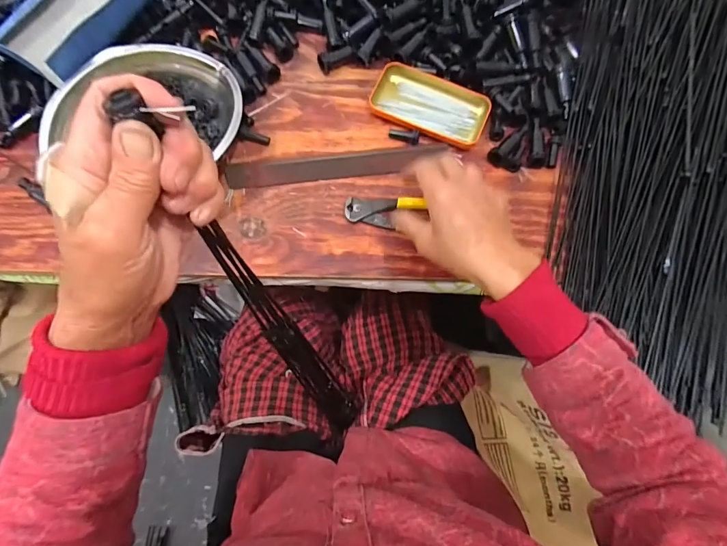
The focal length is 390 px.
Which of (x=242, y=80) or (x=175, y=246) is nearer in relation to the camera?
(x=175, y=246)

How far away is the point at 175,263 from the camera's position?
0.779ft

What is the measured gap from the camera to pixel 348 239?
1.479 ft

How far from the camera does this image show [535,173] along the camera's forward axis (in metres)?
0.485

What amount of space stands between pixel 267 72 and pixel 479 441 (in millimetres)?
885

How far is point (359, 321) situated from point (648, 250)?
40.8cm

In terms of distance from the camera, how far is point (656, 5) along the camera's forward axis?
0.516 m

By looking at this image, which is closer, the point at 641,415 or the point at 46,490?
the point at 46,490

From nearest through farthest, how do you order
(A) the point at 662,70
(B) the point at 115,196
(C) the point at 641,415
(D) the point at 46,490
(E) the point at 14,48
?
(B) the point at 115,196 → (D) the point at 46,490 → (C) the point at 641,415 → (E) the point at 14,48 → (A) the point at 662,70

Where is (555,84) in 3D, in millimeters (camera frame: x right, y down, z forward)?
(249, -244, 500)

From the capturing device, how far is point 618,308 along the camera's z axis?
1.396 ft

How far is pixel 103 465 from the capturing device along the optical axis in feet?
0.815

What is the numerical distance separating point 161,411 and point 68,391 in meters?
1.035

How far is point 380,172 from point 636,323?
0.335 meters

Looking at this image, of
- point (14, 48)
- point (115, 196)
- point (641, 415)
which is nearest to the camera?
point (115, 196)

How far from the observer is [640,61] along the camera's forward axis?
493mm

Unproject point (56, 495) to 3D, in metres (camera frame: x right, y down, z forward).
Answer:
(-0.190, 0.137, 0.239)

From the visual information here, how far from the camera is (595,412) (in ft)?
0.924

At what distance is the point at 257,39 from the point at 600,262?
1.678 ft

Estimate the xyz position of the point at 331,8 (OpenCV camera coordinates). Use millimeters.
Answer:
(-42, -353, 514)

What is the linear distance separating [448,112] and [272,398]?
18.45 inches

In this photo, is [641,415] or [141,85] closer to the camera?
[141,85]

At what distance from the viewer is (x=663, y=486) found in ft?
0.853
